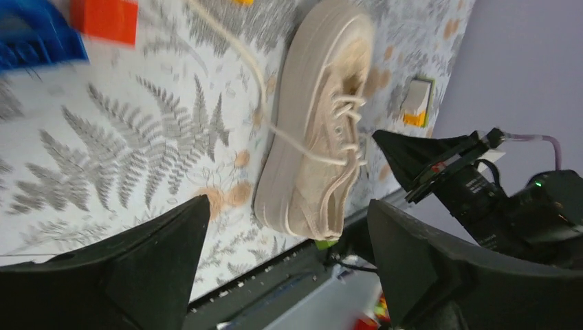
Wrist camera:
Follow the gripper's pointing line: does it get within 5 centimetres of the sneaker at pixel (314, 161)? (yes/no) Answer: no
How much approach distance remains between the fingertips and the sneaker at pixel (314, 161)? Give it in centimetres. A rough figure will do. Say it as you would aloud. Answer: eleven centimetres
